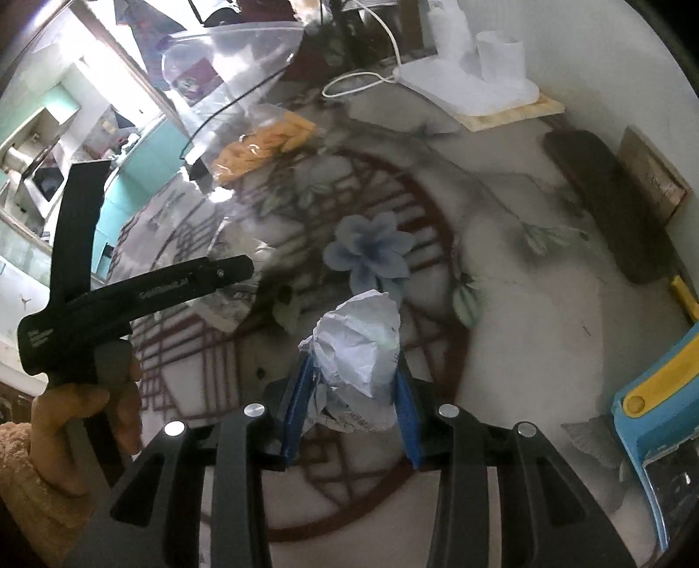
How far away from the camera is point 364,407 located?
103mm

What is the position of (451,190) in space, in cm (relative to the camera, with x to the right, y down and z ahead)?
(8.3, -8.5, 19.9)

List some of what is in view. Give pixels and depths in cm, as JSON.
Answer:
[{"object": "crumpled white paper ball", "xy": [361, 345], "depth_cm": 10.9}, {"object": "tabletop", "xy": [546, 315], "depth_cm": 13.8}]

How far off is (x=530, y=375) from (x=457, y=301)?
0.223 feet

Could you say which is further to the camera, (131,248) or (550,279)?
(131,248)

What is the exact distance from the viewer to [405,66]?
0.293 m

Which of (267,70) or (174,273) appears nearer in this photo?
(174,273)

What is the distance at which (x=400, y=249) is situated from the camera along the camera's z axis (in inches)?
7.65

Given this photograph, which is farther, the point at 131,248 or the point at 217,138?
the point at 131,248

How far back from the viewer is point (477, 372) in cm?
14.3

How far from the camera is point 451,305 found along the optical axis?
0.540ft

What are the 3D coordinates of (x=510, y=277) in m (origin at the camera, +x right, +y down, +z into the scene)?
(0.107, -0.011, 0.157)

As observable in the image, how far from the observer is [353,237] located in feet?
0.701

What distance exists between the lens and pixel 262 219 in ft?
0.878

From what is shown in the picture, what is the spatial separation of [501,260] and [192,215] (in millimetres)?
400

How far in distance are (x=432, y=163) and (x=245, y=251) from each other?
0.185 m

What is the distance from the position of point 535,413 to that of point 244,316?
21.7 cm

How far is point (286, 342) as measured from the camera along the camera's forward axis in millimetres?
197
